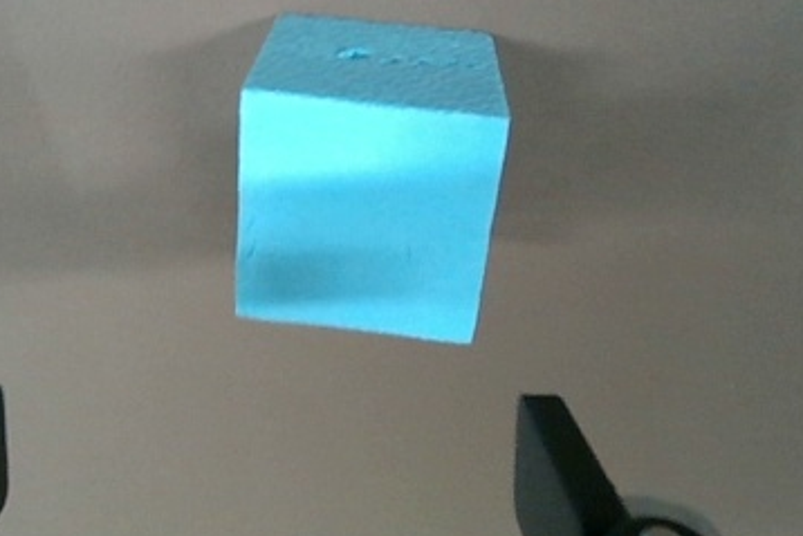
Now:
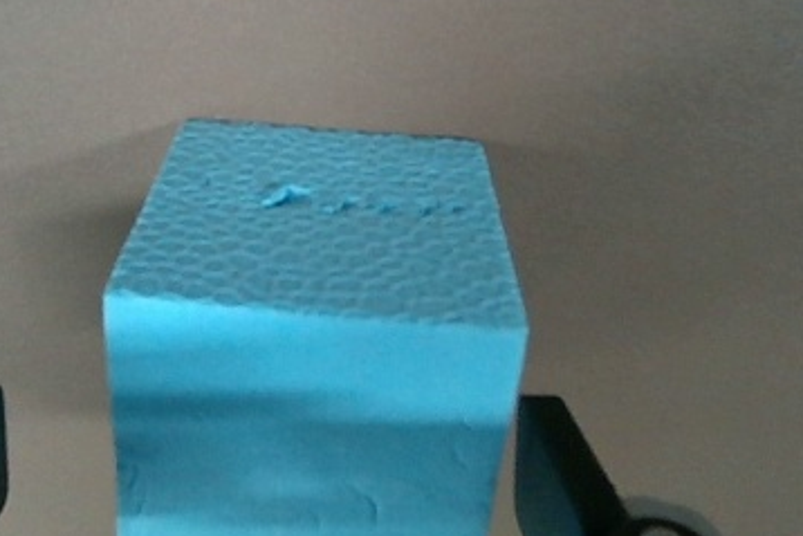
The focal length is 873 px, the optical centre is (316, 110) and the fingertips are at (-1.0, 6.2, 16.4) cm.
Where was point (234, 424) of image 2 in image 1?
[317, 183]
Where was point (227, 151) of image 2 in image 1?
[312, 30]
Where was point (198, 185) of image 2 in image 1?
[294, 45]
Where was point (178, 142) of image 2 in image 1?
[277, 24]
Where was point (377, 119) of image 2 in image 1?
[416, 17]
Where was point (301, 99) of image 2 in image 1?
[364, 2]
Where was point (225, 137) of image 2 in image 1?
[310, 23]
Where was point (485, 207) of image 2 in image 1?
[489, 65]
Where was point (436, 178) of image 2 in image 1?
[457, 49]
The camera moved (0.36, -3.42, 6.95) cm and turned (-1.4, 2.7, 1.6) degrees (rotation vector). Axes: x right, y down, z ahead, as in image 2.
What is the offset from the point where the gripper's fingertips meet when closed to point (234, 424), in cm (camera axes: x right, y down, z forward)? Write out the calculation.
In image 1: (317, 183)
Lens distortion: small
With the camera's turn undone = (317, 183) rotated by (1.4, -2.7, -1.6) degrees = (278, 162)
Parallax in y = 162 - 424 = -262 px
Pixels from centre = 162 - 110 = 52 px
Depth = (focal length * move down - pixels from centre * move ahead) / parallax = (873 * (-3.42) - 52 * 6.95) / (-262) = (-2985.66 - 361.4) / (-262) = -3347.06 / (-262) = 12.8 cm
Right of the camera = (x - centre x) * depth / focal length = (234 - 316) * 12.8 / 873 = -1.2 cm
Down from the camera = (y - centre y) * depth / focal length = (424 - 110) * 12.8 / 873 = 4.6 cm
Offset = (right, down, depth) - fingertips = (-1.2, 4.6, 12.8) - (-1.0, 6.2, 16.4) = (-0.2, -1.6, -3.6) cm
Is that point where the fingertips would close? no
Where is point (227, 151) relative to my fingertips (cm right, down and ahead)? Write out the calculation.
In image 1: (312, 30)
Lens distortion: small
With the camera's turn undone = (312, 30) rotated by (1.4, -2.7, -1.6) degrees = (268, 9)
Parallax in y = 9 - 151 = -142 px
Pixels from centre = 9 - 110 = -101 px
Depth = (focal length * move down - pixels from centre * move ahead) / parallax = (873 * (-3.42) - (-101) * 6.95) / (-142) = (-2985.66 - (-701.95)) / (-142) = -2283.71 / (-142) = 16.1 cm
Right of the camera = (x - centre x) * depth / focal length = (227 - 316) * 16.1 / 873 = -1.6 cm
Down from the camera = (y - centre y) * depth / focal length = (151 - 110) * 16.1 / 873 = 0.8 cm
Offset = (right, down, depth) - fingertips = (-1.6, 0.8, 16.1) - (-1.0, 6.2, 16.4) = (-0.6, -5.4, -0.3) cm
Is that point where the fingertips would close? no
